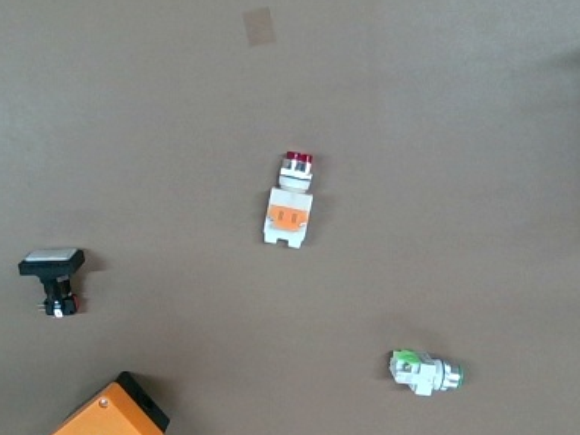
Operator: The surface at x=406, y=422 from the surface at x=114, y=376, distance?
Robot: 29.0 centimetres
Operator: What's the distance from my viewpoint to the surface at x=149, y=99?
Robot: 53.3 centimetres
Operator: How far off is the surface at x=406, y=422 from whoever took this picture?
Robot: 56.6 centimetres
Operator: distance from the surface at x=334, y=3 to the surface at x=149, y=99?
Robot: 18.2 centimetres
